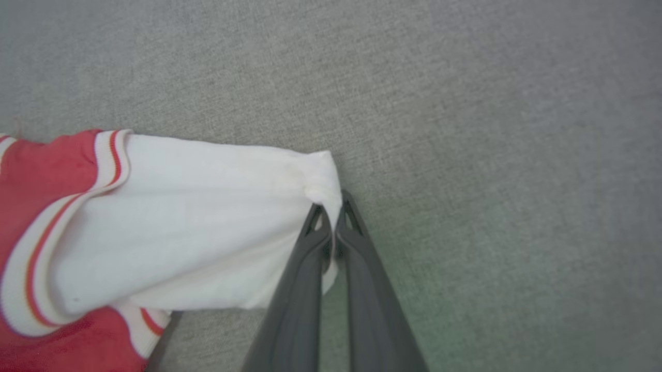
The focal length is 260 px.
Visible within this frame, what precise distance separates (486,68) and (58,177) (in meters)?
0.212

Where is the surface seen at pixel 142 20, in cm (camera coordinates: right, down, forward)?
(-11.4, -9.8, 14.8)

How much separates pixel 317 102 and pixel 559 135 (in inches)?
4.25

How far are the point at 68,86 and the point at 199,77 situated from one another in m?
0.091

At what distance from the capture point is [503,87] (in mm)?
112

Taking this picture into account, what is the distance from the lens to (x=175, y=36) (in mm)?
141

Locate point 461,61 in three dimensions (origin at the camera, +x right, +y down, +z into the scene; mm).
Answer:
(62, -57, 117)

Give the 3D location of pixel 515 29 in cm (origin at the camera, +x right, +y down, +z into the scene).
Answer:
(9.0, -7.4, 11.8)

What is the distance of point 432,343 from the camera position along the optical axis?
98 mm

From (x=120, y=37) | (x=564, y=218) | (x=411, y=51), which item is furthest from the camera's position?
(x=120, y=37)

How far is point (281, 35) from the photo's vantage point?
5.16 inches

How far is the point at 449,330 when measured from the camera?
98 millimetres

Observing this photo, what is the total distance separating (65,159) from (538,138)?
22.2cm

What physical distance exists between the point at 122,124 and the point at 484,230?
7.25 inches

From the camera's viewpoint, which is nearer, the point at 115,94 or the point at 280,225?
the point at 280,225

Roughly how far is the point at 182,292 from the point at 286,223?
52mm

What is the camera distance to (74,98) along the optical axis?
14.2 centimetres

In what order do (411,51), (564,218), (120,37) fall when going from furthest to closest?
(120,37) > (411,51) > (564,218)

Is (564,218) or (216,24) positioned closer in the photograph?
(564,218)

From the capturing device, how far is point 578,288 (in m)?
0.095

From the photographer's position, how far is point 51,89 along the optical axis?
14.8cm

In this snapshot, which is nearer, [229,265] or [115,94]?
[229,265]

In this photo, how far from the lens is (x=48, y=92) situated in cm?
14.8
